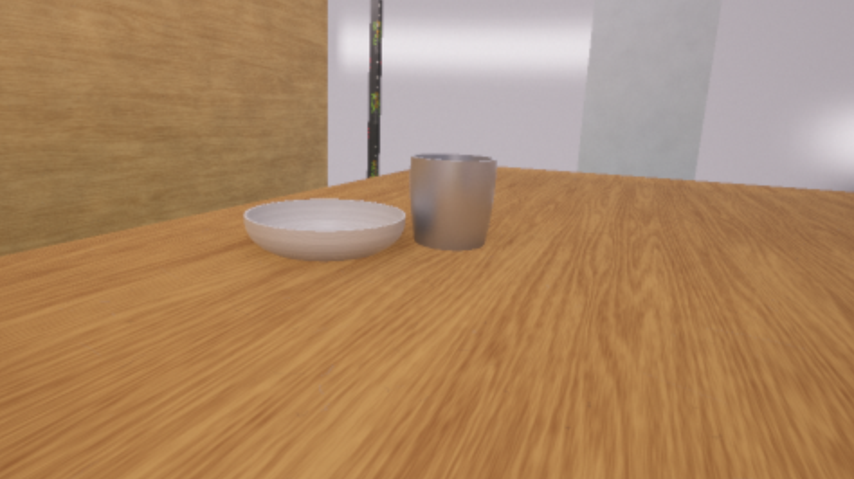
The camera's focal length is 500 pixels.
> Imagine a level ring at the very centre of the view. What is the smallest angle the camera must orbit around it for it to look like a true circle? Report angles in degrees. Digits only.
76
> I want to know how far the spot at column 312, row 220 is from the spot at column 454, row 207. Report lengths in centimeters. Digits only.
14.4
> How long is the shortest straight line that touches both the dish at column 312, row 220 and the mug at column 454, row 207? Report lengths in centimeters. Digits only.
0.8
